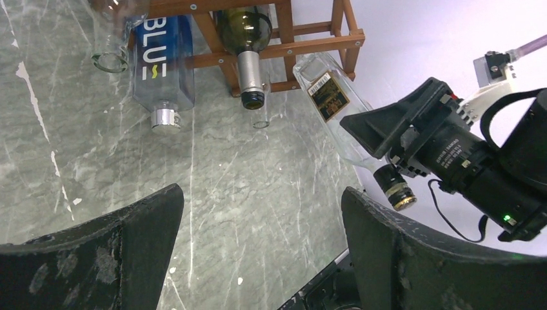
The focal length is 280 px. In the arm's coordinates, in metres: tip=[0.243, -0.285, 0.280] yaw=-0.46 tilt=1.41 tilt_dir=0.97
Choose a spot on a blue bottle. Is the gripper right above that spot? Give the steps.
Blue bottle: pixel (164, 92)
Spot straight below the gripper: (119, 246)
Offset right in the image ~ -0.016 m (measured in the arm's xy plane; from this camera angle, the point appears right of the landing spot)
Offset up in the image ~ 0.164 m
Image right, in the arm's axes = (cos(yaw), sin(yaw)) = (cos(-0.46), sin(-0.46)) = (0.896, -0.444)
Image up, in the arm's axes = (-sin(yaw), cos(yaw)) = (0.444, 0.896)
Move = offset right * image right + offset up * image up = -0.016 * (0.896, -0.444) + 0.164 * (0.444, 0.896) = (0.058, 0.154) m
Goal = tip + move = (0.243, -0.285) + (0.058, 0.154) = (0.301, -0.131) m
Length of the move = sqrt(0.058**2 + 0.154**2) = 0.165 m
Lined up (within 0.02 m)? 0.165 >= 0.02, so no
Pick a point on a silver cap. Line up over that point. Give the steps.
Silver cap: pixel (166, 117)
Spot straight below the gripper: (119, 246)
Offset right in the image ~ -0.004 m
Offset up in the image ~ 0.137 m
Image right, in the arm's axes = (cos(yaw), sin(yaw)) = (cos(-0.46), sin(-0.46)) = (0.896, -0.444)
Image up, in the arm's axes = (-sin(yaw), cos(yaw)) = (0.444, 0.896)
Move = offset right * image right + offset up * image up = -0.004 * (0.896, -0.444) + 0.137 * (0.444, 0.896) = (0.057, 0.125) m
Goal = tip + move = (0.243, -0.285) + (0.057, 0.125) = (0.300, -0.160) m
Length of the move = sqrt(0.057**2 + 0.125**2) = 0.137 m
Lined up before moving (within 0.02 m)? 0.137 >= 0.02, so no
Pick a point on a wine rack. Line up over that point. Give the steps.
Wine rack: pixel (346, 43)
Spot straight below the gripper: (119, 246)
Offset right in the image ~ 0.188 m
Offset up in the image ~ 0.290 m
Image right, in the arm's axes = (cos(yaw), sin(yaw)) = (cos(-0.46), sin(-0.46)) = (0.896, -0.444)
Image up, in the arm's axes = (-sin(yaw), cos(yaw)) = (0.444, 0.896)
Move = offset right * image right + offset up * image up = 0.188 * (0.896, -0.444) + 0.290 * (0.444, 0.896) = (0.297, 0.176) m
Goal = tip + move = (0.243, -0.285) + (0.297, 0.176) = (0.540, -0.109) m
Length of the move = sqrt(0.297**2 + 0.176**2) = 0.345 m
Lined up before moving (within 0.02 m)? 0.345 >= 0.02, so no
